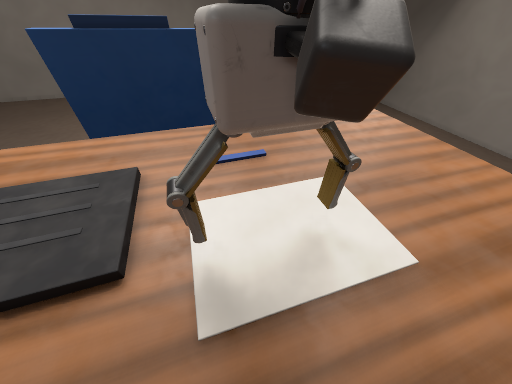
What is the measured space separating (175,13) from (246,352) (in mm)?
3750

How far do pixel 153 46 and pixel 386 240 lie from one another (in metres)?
0.820

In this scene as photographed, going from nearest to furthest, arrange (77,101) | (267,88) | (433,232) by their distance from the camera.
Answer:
(267,88) < (433,232) < (77,101)

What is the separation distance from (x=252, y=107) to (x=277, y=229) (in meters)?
0.188

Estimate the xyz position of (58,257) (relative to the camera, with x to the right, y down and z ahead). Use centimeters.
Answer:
(-21.7, 7.2, 21.7)

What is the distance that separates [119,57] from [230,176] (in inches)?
24.24

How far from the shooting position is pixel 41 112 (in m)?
2.463

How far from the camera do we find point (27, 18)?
2320 mm

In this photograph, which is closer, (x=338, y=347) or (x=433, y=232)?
(x=338, y=347)

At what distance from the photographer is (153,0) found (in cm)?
254.3

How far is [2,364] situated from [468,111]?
3191 mm

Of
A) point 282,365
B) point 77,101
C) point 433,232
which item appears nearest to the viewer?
point 282,365

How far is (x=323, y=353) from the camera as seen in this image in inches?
6.82

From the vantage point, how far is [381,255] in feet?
0.793

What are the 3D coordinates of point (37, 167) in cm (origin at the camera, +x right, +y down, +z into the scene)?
(-40.9, -4.6, 36.9)

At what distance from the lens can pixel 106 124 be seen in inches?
28.81

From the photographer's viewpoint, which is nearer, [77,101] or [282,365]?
[282,365]

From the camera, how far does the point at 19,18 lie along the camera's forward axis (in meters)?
2.302

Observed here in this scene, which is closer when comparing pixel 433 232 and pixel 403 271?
pixel 403 271

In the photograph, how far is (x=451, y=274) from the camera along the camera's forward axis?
228 millimetres

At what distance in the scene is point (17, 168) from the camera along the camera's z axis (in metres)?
0.366

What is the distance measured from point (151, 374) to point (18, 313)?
15.2 centimetres

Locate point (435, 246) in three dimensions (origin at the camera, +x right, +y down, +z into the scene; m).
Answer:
(0.233, 0.071, 0.256)
